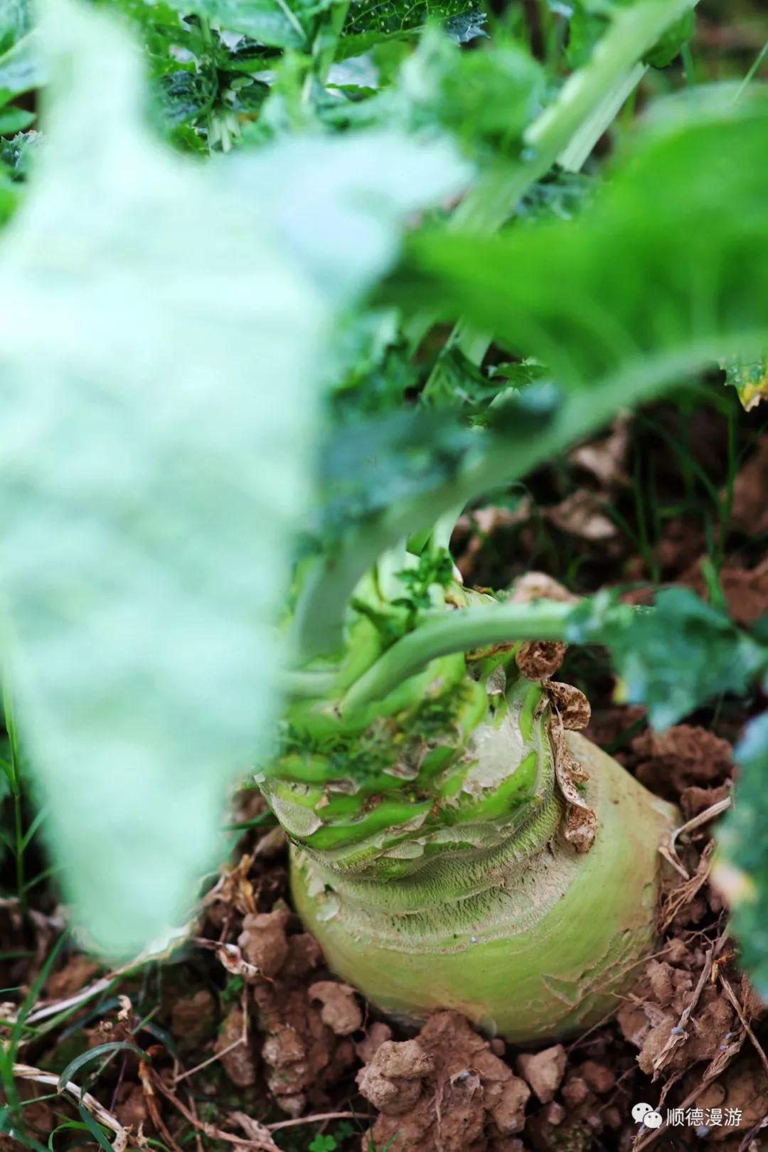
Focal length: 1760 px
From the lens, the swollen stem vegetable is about 21.3 in away.
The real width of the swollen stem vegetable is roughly 4.3 in.
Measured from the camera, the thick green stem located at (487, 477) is 17.9 in away.
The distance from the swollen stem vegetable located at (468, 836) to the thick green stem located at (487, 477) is 5.4 in.
